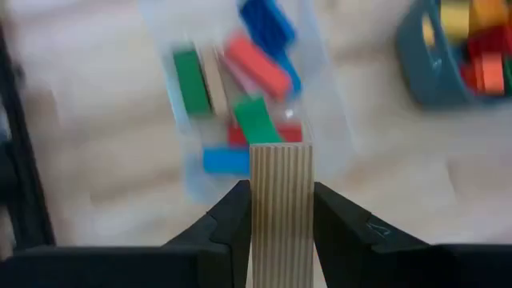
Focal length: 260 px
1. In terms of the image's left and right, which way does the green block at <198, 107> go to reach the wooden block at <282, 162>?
right
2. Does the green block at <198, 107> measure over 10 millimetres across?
yes
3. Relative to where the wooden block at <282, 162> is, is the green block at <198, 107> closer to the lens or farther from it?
farther
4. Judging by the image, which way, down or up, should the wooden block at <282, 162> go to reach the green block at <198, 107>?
up
